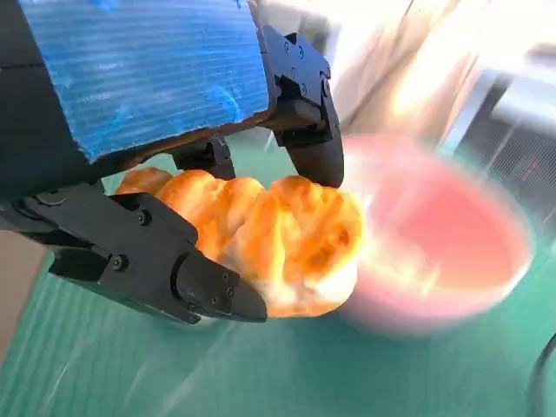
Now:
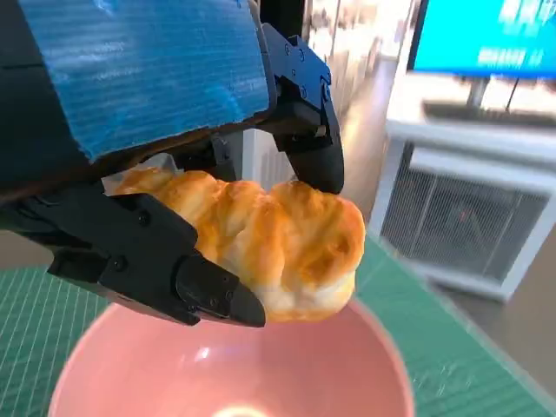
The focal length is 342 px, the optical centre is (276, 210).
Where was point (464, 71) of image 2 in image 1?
out of view
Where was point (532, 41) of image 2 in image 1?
out of view
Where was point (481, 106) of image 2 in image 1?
out of view
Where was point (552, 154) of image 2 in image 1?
out of view
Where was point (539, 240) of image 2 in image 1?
out of view
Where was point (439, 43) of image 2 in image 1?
out of view
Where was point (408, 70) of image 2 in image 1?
out of view
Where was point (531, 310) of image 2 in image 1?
out of view
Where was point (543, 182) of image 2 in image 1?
out of view
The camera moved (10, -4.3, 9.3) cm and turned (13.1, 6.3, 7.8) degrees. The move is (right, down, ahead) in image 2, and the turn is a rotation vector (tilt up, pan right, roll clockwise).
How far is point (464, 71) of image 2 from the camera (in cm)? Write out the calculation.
Match in image 1: out of view, so can't triangulate
Depth by eye ~ 87.9 cm
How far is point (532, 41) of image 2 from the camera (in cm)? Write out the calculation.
Match in image 1: out of view, so can't triangulate
Depth by eye ~ 82.7 cm
